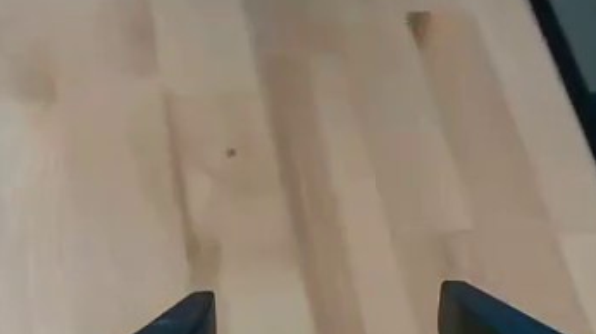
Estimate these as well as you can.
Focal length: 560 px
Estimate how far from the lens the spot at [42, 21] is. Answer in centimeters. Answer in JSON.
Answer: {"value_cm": 25.0}
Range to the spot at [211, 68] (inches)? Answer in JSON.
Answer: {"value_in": 10.5}
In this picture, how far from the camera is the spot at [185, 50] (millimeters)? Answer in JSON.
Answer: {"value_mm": 266}
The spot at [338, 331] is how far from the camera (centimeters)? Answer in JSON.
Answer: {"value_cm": 22.3}
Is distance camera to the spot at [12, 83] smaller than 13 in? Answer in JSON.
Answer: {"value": true}
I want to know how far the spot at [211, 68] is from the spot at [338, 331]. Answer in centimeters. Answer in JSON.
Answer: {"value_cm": 13.4}
